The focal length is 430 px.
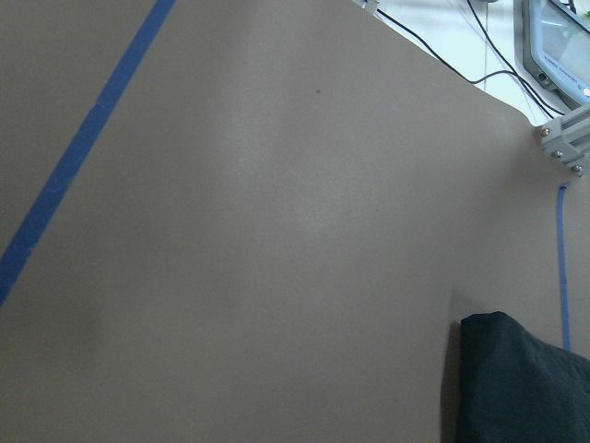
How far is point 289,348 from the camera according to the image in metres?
0.25

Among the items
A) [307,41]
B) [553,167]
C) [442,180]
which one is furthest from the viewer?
[553,167]

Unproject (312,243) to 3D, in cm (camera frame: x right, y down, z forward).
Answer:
(1.1, 1.2, 27.7)

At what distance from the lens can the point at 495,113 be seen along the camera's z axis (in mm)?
426

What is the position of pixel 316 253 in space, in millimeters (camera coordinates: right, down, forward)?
(14, 19, 277)

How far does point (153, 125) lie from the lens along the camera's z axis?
0.823ft

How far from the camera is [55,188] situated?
216 mm

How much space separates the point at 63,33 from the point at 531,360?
36.1 cm

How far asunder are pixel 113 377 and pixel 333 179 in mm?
183

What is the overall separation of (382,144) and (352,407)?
0.634 feet

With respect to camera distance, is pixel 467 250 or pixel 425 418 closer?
pixel 425 418

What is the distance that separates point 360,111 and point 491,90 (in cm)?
40.3

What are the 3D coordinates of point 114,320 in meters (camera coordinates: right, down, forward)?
(-0.088, 0.047, 0.209)

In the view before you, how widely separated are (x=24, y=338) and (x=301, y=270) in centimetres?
14.8

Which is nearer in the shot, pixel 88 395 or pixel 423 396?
pixel 88 395

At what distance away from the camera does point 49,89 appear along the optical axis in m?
0.23

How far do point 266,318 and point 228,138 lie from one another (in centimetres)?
11.5

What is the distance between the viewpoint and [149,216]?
23.3 centimetres

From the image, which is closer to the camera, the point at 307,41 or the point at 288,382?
the point at 288,382

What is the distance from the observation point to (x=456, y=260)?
1.099 ft

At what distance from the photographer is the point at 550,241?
1.319ft

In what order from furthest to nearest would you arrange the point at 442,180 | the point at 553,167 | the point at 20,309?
the point at 553,167 → the point at 442,180 → the point at 20,309

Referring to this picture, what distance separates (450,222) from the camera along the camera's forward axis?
345mm
